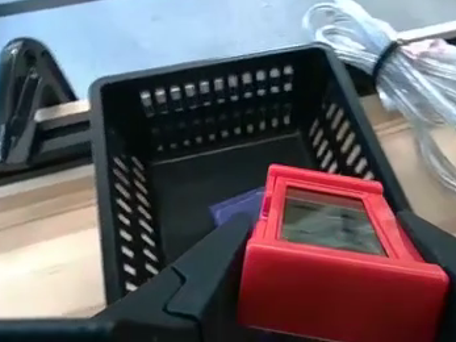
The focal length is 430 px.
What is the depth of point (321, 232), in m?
0.082
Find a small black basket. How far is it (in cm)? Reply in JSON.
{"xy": [141, 140], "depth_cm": 20.7}
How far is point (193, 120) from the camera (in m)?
0.211
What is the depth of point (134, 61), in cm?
139.5
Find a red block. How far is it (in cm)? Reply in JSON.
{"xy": [342, 257], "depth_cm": 7.0}
